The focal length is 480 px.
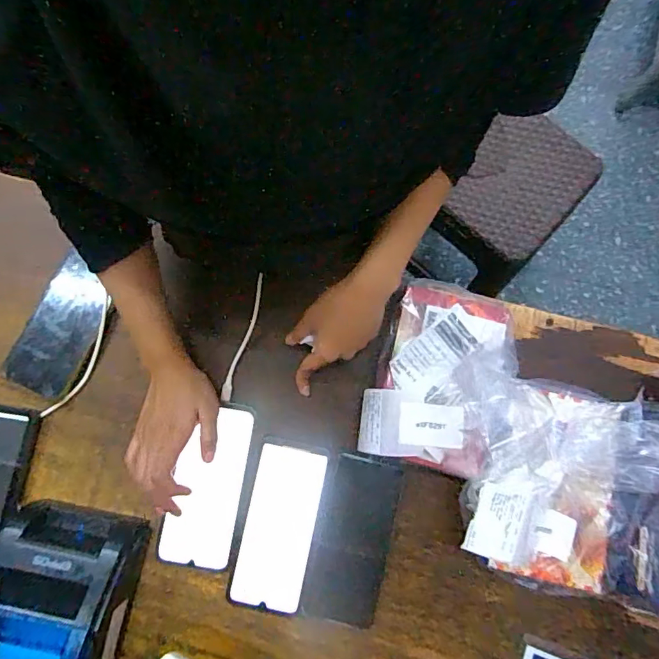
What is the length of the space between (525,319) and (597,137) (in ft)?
3.857

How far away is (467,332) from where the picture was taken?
19.11 inches

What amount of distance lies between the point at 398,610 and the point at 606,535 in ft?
0.721

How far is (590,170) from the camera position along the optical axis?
0.920 m

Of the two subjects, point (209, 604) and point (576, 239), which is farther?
point (576, 239)

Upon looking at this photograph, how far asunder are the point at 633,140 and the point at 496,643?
1440mm

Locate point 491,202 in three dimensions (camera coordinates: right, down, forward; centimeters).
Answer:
(30.9, -24.7, 91.7)

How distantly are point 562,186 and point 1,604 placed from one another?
3.349ft

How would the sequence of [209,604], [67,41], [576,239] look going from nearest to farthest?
[67,41] < [209,604] < [576,239]

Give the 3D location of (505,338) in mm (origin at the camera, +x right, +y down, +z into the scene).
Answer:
(182, 7, 500)

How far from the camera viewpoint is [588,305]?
4.574ft

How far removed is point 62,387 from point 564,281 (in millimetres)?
1329

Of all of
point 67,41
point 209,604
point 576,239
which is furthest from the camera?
point 576,239

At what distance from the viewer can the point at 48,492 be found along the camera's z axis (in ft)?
1.743

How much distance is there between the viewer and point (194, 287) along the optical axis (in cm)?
53.0

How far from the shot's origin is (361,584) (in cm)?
52.2

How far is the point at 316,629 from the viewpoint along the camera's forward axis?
0.510 m

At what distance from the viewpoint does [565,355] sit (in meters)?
0.570

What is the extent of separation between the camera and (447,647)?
20.14 inches

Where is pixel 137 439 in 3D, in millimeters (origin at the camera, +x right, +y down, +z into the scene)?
(-196, 110, 497)

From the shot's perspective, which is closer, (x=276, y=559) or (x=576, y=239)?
(x=276, y=559)

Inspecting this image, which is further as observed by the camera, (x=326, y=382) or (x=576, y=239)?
(x=576, y=239)

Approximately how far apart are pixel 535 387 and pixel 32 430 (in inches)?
21.07
